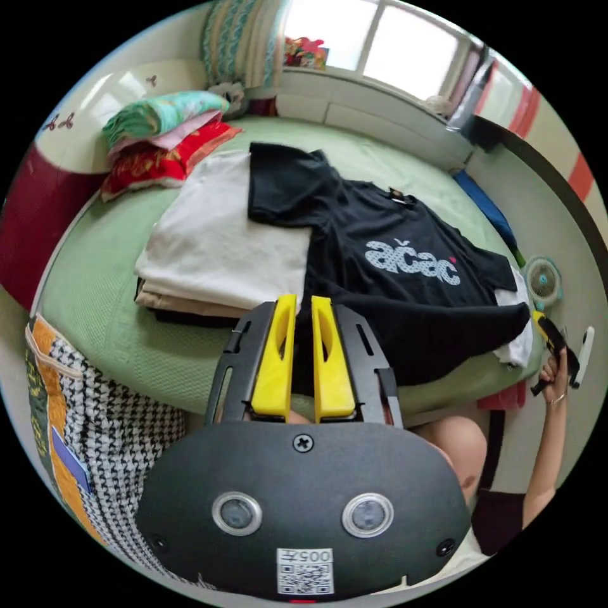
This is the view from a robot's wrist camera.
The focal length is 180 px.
* **foreground pick, the spot at pixel [429, 231] vs the black t-shirt at [393, 278]:** The black t-shirt at [393, 278].
* **foreground pick, the spot at pixel [327, 395] vs the spot at pixel [192, 210]:** The spot at pixel [327, 395].
* **foreground pick, the spot at pixel [448, 274] vs the spot at pixel [185, 340]:** The spot at pixel [185, 340].
* **foreground pick, the spot at pixel [422, 396] vs the spot at pixel [345, 171]:** The spot at pixel [422, 396].
* **distance between the spot at pixel [448, 274] and the black t-shirt at [393, 278]:** 0.191 m.
* **dist the spot at pixel [327, 395] to the spot at pixel [422, 396]:** 0.304 m.
